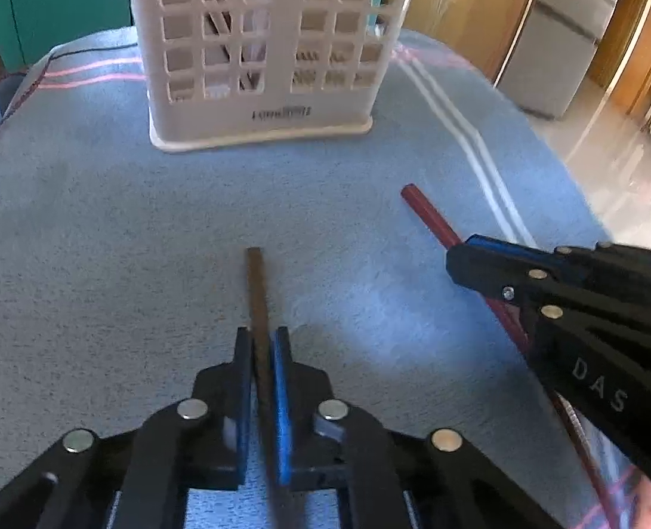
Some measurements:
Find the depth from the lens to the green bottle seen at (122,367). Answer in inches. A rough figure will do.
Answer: Green bottle not found
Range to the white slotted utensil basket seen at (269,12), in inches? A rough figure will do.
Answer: 5 in
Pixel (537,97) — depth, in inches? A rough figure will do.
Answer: 53 in
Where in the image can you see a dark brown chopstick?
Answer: (256,287)
